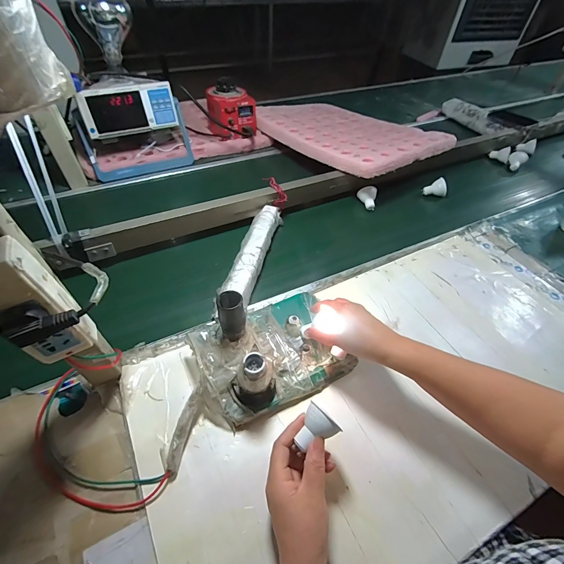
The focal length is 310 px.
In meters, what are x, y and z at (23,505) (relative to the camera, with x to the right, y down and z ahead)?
(-0.298, 0.259, 0.360)

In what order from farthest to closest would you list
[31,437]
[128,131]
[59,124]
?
[128,131]
[59,124]
[31,437]

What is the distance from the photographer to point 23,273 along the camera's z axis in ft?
0.79

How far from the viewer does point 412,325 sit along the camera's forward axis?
545 millimetres

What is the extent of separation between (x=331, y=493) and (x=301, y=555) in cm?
9.4

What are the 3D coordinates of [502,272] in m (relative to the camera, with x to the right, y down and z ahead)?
(0.459, -0.020, 0.646)

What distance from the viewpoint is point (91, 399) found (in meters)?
0.43

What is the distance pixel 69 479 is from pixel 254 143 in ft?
2.98

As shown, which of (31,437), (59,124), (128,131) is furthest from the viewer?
(128,131)

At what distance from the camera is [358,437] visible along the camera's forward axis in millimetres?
419

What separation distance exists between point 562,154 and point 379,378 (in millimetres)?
1182

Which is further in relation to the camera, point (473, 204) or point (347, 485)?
point (473, 204)

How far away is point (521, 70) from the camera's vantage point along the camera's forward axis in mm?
1816

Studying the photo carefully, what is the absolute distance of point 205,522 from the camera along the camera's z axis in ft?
1.16

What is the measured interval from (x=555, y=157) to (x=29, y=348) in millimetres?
1506

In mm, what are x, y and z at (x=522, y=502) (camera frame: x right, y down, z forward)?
(294, 269, 380)

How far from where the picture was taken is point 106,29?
72.3cm

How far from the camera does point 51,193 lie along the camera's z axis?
0.58 metres

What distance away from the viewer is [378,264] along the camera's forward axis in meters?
0.65

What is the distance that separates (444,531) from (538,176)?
116.5cm

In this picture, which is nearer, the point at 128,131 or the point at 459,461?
the point at 459,461

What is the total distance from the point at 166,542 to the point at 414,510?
0.936 feet

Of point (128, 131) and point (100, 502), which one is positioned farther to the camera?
point (128, 131)
